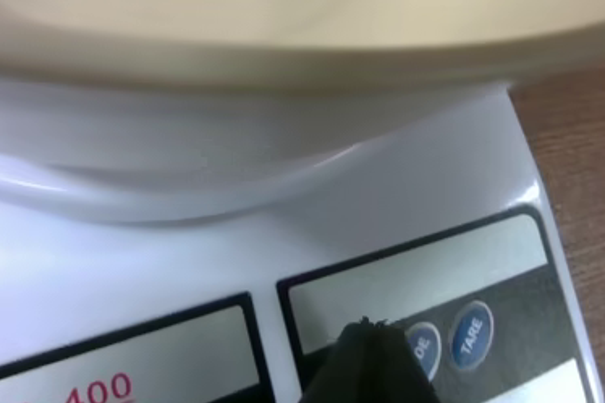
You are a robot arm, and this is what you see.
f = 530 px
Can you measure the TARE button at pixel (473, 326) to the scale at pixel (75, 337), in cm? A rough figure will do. 8 centimetres
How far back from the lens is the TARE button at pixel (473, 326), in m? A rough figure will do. 0.12 metres
